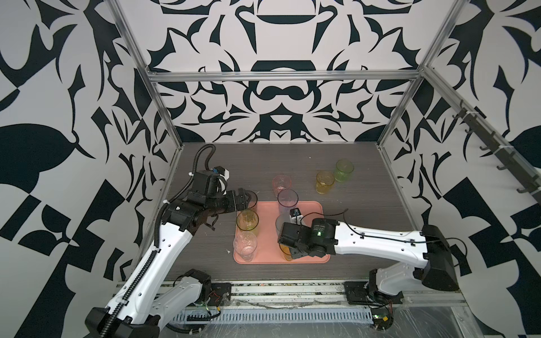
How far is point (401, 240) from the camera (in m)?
0.447
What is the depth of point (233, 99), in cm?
107.6
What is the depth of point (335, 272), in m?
0.807
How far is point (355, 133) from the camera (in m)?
1.248
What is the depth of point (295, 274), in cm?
80.5
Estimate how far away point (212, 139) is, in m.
1.267
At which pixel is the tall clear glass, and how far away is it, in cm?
(245, 246), 85.0 cm
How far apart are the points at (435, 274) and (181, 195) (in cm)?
57.5
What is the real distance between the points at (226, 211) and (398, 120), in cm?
101.5
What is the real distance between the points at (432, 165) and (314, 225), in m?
0.684
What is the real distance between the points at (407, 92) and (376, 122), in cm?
20.9
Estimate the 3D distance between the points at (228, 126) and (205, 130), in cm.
13.0
